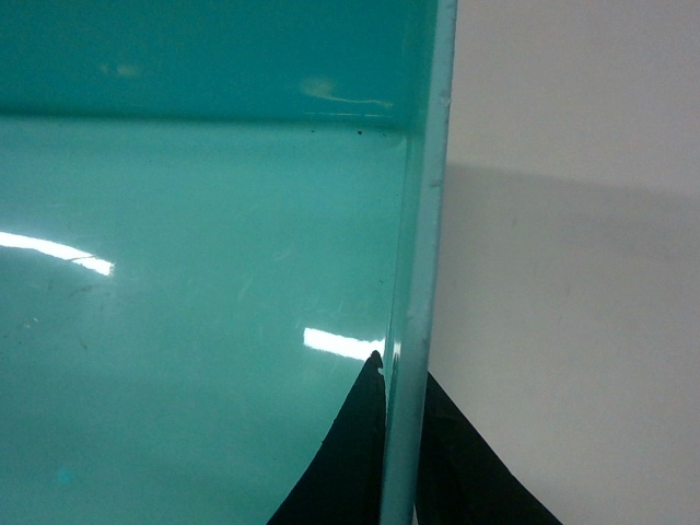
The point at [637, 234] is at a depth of 18.3 centimetres.
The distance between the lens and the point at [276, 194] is 18.3 centimetres.
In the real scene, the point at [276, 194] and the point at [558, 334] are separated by 12.9 centimetres, point to point.
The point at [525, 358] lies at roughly 17.3 centimetres from the camera.
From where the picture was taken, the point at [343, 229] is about 17.6 centimetres away.
